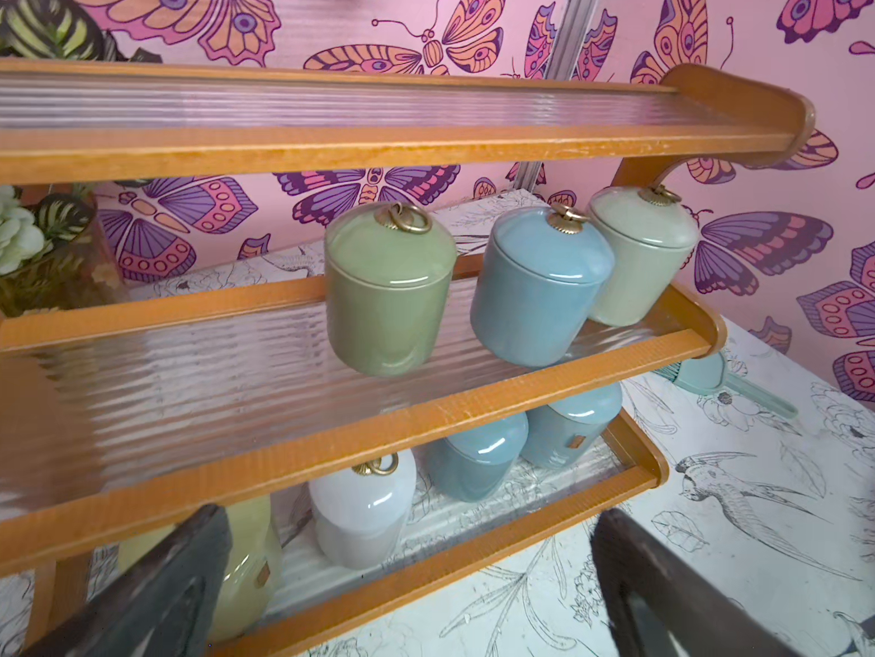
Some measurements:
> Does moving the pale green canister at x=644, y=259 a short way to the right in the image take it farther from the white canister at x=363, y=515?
yes
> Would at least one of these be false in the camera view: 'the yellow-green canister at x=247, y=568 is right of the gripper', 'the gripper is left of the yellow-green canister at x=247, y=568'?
yes
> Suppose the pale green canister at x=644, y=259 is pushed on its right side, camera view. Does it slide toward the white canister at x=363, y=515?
yes
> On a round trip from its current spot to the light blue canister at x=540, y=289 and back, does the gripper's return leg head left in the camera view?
yes
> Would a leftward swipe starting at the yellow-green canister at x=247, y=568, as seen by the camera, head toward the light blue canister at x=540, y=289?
no
